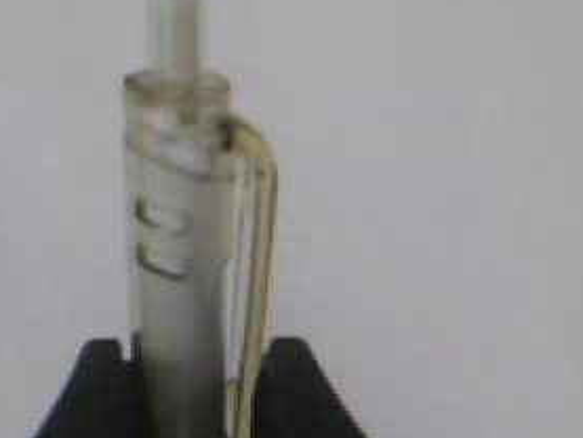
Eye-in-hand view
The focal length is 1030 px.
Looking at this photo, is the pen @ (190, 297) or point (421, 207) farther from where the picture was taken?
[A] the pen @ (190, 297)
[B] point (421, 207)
B
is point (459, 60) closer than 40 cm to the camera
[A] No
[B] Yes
B
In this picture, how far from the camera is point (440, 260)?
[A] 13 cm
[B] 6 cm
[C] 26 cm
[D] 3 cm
C
